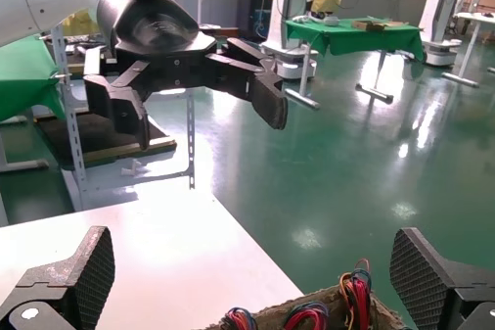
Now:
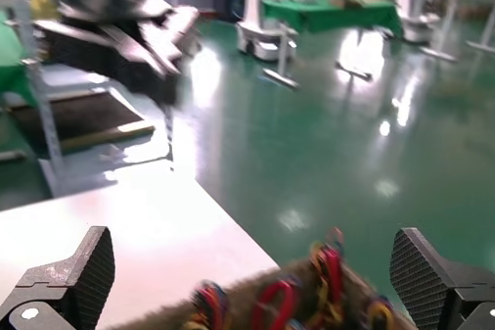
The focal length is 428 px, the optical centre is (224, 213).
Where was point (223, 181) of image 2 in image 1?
[241, 198]
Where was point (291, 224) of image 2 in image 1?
[307, 245]
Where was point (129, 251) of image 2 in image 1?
[151, 267]
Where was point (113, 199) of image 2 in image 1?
[134, 213]
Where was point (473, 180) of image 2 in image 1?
[494, 207]
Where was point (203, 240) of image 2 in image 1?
[224, 259]
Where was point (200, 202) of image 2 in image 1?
[221, 221]
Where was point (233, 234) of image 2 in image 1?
[254, 255]
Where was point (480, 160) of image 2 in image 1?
out of view
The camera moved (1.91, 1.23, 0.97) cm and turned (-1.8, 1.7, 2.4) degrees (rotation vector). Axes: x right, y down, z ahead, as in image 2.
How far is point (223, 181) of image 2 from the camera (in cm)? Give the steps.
Same point in image 1: (241, 198)
Lens distortion: small
With the camera's turn undone = (241, 198) rotated by (1.8, -1.7, -2.4) degrees = (227, 184)
Parallax in x = 227 - 223 = 4 px, too small to triangulate
Depth by eye ≈ 203.1 cm
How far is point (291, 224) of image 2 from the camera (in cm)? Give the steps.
Same point in image 1: (307, 245)
Lens distortion: small
With the camera's turn undone = (307, 245) rotated by (1.8, -1.7, -2.4) degrees = (295, 228)
Parallax in x = 295 - 291 = 4 px, too small to triangulate
Depth by eye ≈ 176.8 cm
